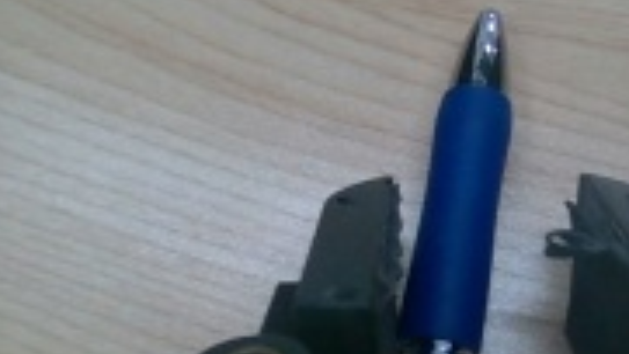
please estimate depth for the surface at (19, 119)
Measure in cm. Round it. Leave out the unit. 13
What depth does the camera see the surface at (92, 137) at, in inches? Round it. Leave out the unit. 5
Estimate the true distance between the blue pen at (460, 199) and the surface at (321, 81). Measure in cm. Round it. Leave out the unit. 3
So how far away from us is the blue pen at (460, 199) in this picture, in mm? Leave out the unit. 106
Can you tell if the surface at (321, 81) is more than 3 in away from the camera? yes
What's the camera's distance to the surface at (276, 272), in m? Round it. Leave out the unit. 0.12
